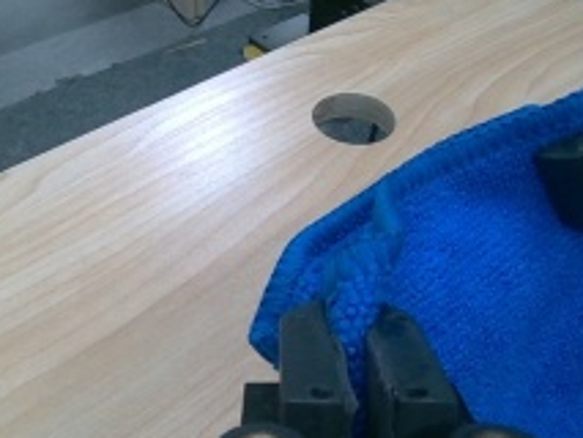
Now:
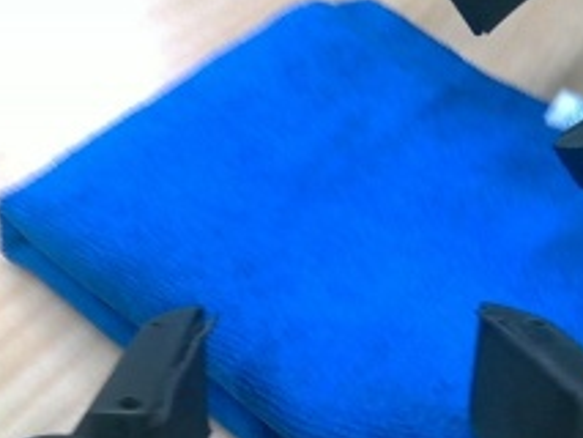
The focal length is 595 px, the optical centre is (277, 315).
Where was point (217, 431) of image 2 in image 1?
out of view
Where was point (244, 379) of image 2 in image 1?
out of view
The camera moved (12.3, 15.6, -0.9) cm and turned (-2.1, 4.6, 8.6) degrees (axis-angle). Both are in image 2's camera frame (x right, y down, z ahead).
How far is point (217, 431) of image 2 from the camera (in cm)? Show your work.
In image 1: out of view, so can't triangulate
Estimated depth ≈ 13.7 cm
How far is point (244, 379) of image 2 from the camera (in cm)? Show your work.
In image 1: out of view, so can't triangulate
Estimated depth ≈ 11.7 cm
